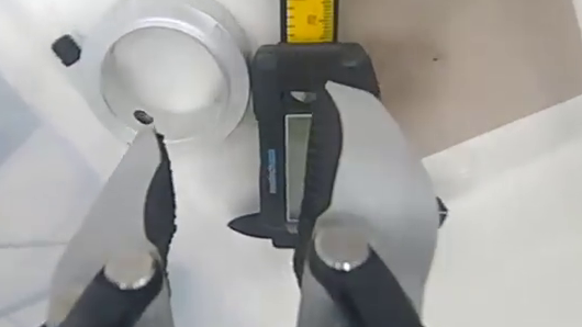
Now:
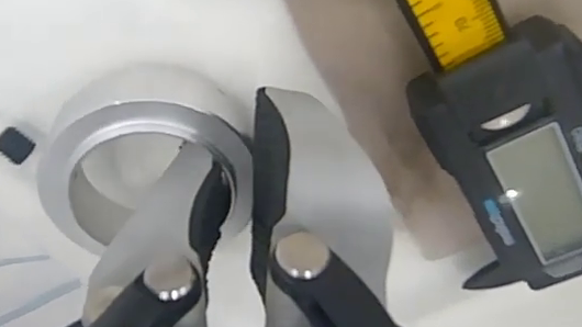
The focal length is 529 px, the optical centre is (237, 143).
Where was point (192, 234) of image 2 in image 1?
moved
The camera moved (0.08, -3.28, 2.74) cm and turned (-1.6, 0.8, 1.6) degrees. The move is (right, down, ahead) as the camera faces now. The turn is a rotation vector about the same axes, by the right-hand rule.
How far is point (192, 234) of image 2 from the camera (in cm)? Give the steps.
In image 1: it moved, so can't triangulate
Depth by eye ≈ 9.9 cm
